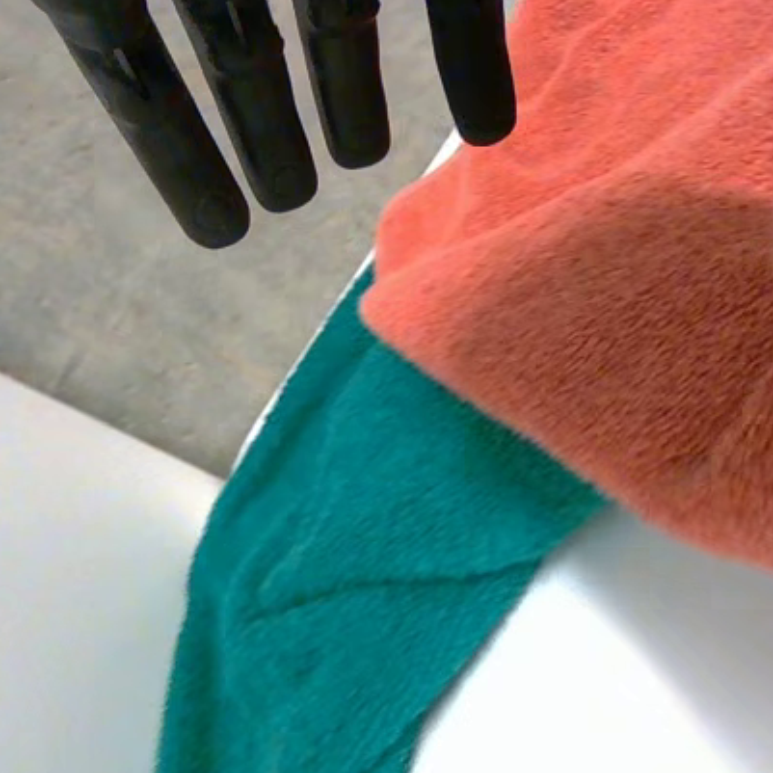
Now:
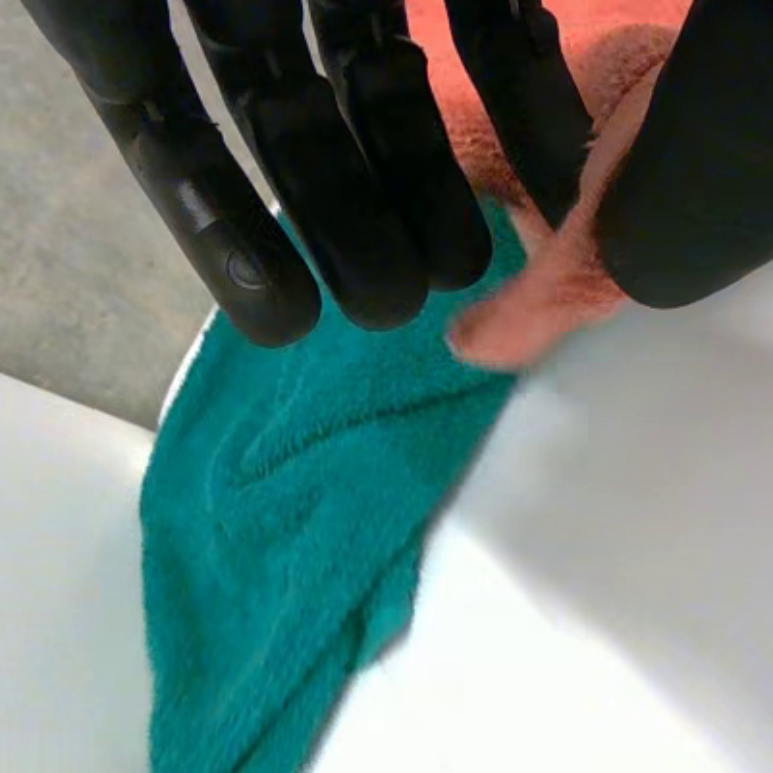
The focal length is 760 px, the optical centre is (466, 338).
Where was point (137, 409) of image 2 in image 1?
[213, 457]
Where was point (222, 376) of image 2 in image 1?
[276, 460]
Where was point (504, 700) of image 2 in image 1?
out of view
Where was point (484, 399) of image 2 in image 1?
[497, 588]
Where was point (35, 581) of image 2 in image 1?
[65, 664]
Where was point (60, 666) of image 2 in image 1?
[67, 770]
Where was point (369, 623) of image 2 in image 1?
out of view
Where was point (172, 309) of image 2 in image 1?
[254, 362]
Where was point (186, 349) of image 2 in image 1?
[265, 402]
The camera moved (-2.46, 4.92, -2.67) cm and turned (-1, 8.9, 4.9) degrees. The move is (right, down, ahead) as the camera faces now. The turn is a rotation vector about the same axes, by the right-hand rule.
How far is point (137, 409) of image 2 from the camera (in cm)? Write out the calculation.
Match in image 1: (213, 457)
Lens distortion: small
Corrected for the turn = (213, 457) rotated by (1, -8.9, -4.9) degrees = (86, 479)
Disparity in y = 479 - 409 = 70 px
Pixels from centre = 479 - 338 = 141 px
Depth = (focal length * move down - pixels from centre * move ahead) / disparity = (760 * 4.92 - 141 * (-2.67)) / 70 = (3739.2 - (-376.47)) / 70 = 4115.67 / 70 = 58.8 cm
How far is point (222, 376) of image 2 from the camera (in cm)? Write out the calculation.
Match in image 1: (276, 460)
Lens distortion: small
Corrected for the turn = (276, 460) rotated by (1, -8.9, -4.9) degrees = (157, 474)
Disparity in y = 474 - 376 = 98 px
Pixels from centre = 474 - 338 = 136 px
Depth = (focal length * move down - pixels from centre * move ahead) / disparity = (760 * 4.92 - 136 * (-2.67)) / 98 = (3739.2 - (-363.12)) / 98 = 4102.32 / 98 = 41.9 cm
